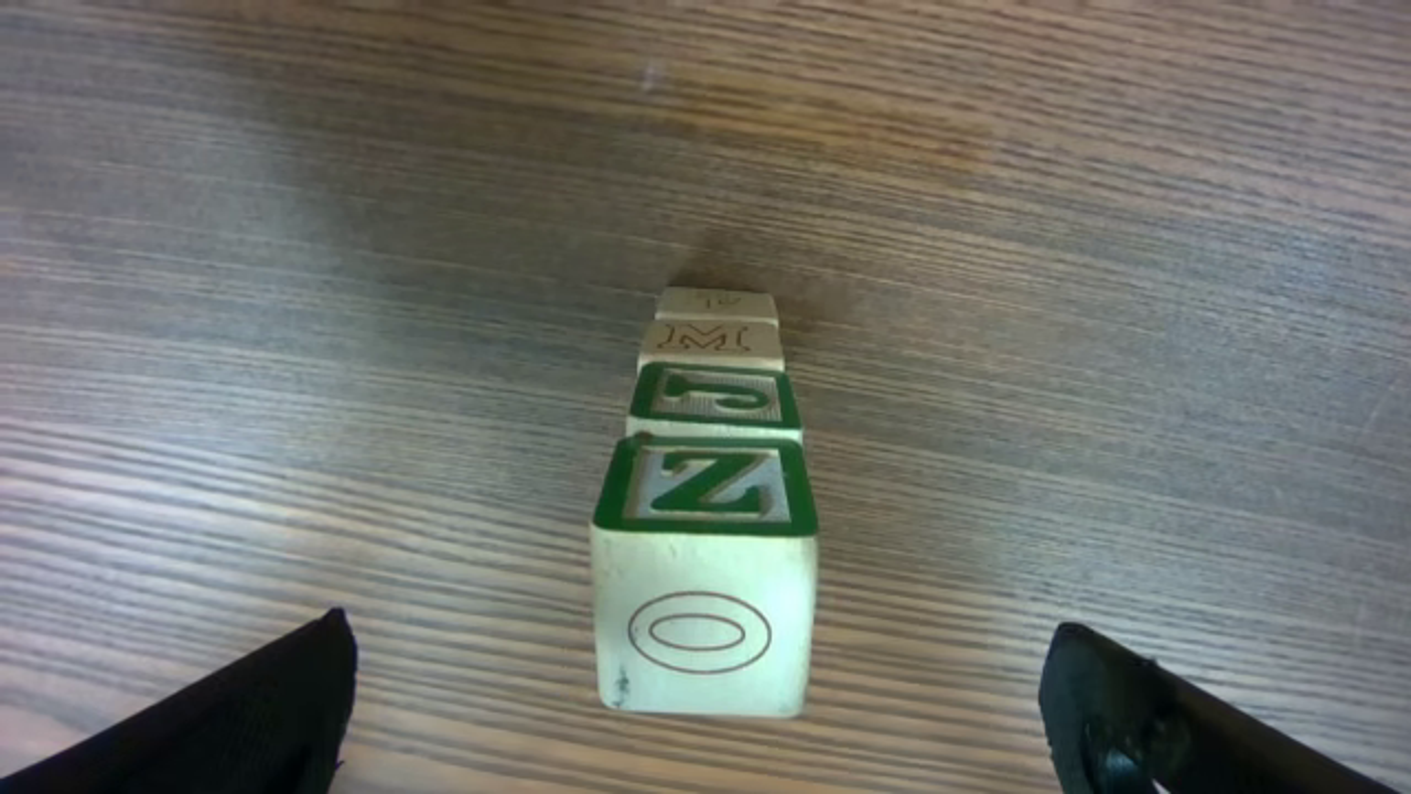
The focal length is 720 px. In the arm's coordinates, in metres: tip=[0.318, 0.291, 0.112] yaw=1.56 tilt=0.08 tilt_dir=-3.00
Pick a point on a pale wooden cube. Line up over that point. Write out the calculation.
Pale wooden cube: at (702, 519)
Spot straight below the gripper: (697, 649)
Offset right in the image ~ 0.001 m
Offset up in the image ~ 0.018 m
Image right, in the arm's axes = (cos(yaw), sin(yaw)) = (cos(1.56), sin(1.56)) = (0.011, 1.000)
Image up, in the arm's axes = (-sin(yaw), cos(yaw)) = (-1.000, 0.011)
Move = offset right * image right + offset up * image up = 0.001 * (0.011, 1.000) + 0.018 * (-1.000, 0.011) = (-0.018, 0.001) m
Target = tip + move = (0.318, 0.291) + (-0.018, 0.001) = (0.300, 0.292) m
Distance to move = sqrt((-0.018)**2 + 0.001**2) = 0.018 m
Lined up before the move (within 0.02 m)? 0.018 < 0.02, so yes
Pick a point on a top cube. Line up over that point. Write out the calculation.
Top cube: at (684, 305)
Spot straight below the gripper: (697, 649)
Offset right in the image ~ -0.005 m
Offset up in the image ~ 0.025 m
Image right, in the arm's axes = (cos(yaw), sin(yaw)) = (cos(1.56), sin(1.56)) = (0.011, 1.000)
Image up, in the arm's axes = (-sin(yaw), cos(yaw)) = (-1.000, 0.011)
Move = offset right * image right + offset up * image up = -0.005 * (0.011, 1.000) + 0.025 * (-1.000, 0.011) = (-0.025, -0.005) m
Target = tip + move = (0.318, 0.291) + (-0.025, -0.005) = (0.293, 0.286) m
Distance to move = sqrt((-0.025)**2 + (-0.005)**2) = 0.025 m
Lined up before the move (within 0.02 m)? 0.025 >= 0.02, so no
